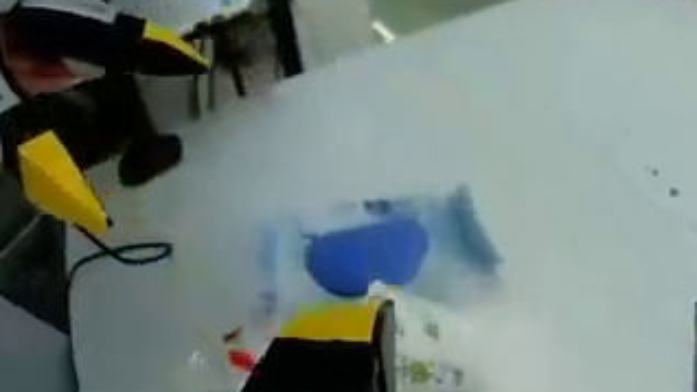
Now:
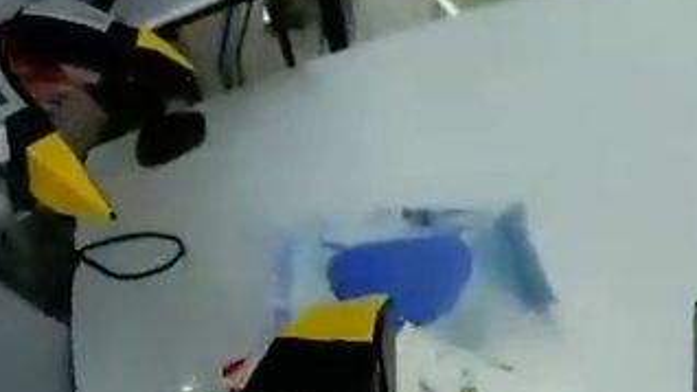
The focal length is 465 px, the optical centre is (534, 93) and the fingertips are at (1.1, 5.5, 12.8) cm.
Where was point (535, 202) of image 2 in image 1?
[480, 186]
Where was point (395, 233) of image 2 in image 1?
[360, 221]
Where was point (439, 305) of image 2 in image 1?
[402, 275]
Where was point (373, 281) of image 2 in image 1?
[346, 264]
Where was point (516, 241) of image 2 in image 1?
[464, 219]
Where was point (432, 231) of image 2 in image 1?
[392, 217]
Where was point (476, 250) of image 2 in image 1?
[431, 230]
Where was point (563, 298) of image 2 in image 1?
[509, 260]
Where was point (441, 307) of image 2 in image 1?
[404, 276]
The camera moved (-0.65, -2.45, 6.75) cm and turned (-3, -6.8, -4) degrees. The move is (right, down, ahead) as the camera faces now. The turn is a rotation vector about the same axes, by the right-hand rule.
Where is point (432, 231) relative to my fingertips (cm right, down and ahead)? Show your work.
Same point in image 1: (392, 217)
Lens distortion: small
With the camera's turn undone = (392, 217) rotated by (3, 6.8, 4) degrees = (445, 180)
Disparity in y = 180 − 231 = -51 px
Pixels from centre = 180 − 93 = 87 px
Depth = (focal length × move down − pixels from centre × move ahead) ÷ disparity = (465 × (-2.45) − 87 × 6.75) ÷ (-51) = (-1139.25 − 587.25) ÷ (-51) = -1726.5 ÷ (-51) = 33.9 cm
Right of the camera ≈ -7.8 cm
Down from the camera ≈ 10.5 cm
Offset = (right, down, depth) − fingertips = (-7.8, 10.5, 33.9) − (1.1, 5.5, 12.8) = (-8.9, 5.0, 21.1) cm
Between the fingers? no
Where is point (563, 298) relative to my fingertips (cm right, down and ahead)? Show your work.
Same point in image 1: (509, 260)
Lens distortion: too large to triangulate
Depth by eye ≈ 31.4 cm
Right of the camera ≈ 2.1 cm
Down from the camera ≈ 14.9 cm
Offset = (right, down, depth) − fingertips = (2.1, 14.9, 31.4) − (1.1, 5.5, 12.8) = (1.0, 9.4, 18.6) cm
Between the fingers? no
